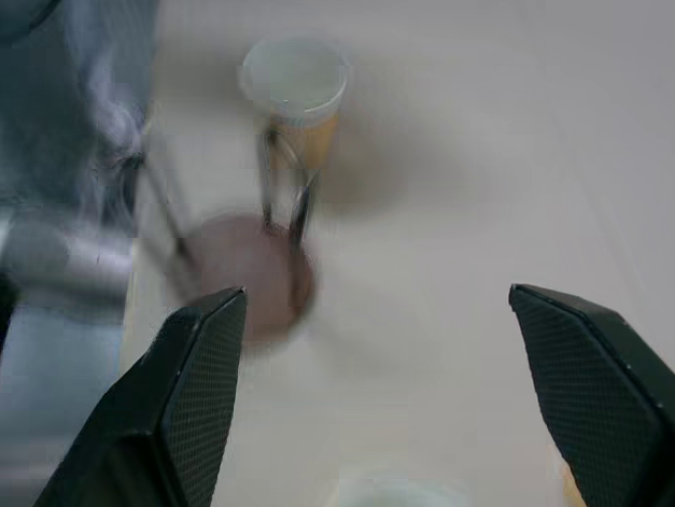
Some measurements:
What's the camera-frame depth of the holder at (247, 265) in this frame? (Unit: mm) about 303 millimeters
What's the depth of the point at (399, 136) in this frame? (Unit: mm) about 371 millimeters
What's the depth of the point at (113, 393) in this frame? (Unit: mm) about 63 millimeters
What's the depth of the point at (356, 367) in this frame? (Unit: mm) about 287 millimeters
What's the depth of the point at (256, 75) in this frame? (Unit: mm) about 287 millimeters
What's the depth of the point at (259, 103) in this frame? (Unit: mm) about 272 millimeters
